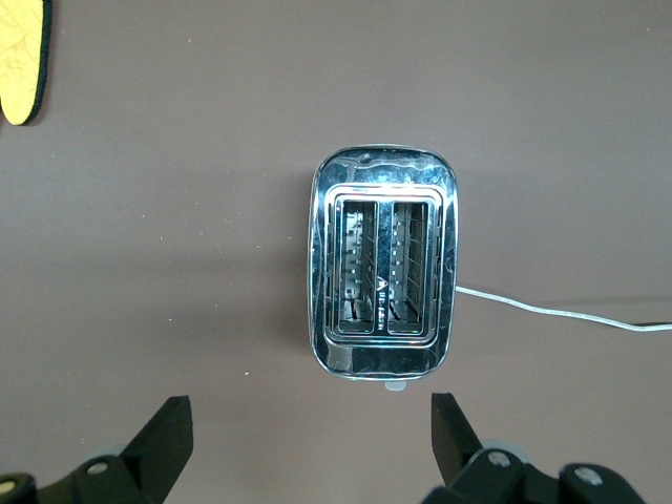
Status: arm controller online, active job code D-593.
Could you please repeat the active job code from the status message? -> D-593
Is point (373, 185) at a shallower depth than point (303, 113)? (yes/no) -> Yes
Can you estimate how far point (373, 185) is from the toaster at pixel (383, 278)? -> 9.7 cm
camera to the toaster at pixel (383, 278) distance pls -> Somewhere near 42.4 cm.
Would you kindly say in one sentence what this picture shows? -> The picture shows a top-down view of a shiny two-slot toaster on a plain surface, with black gripper fingers at the bottom.
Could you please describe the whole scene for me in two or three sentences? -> A shiny metal two-slot toaster is seen from above on a plain grey-brown surface, with a pale cord running off to the right. Two black gripper fingers reach in from the bottom edge. Part of a yellow object with a dark edge shows in the top left corner.
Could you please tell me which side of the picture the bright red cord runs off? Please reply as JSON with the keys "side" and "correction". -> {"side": "right", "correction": "The cord is white, not bright red."}
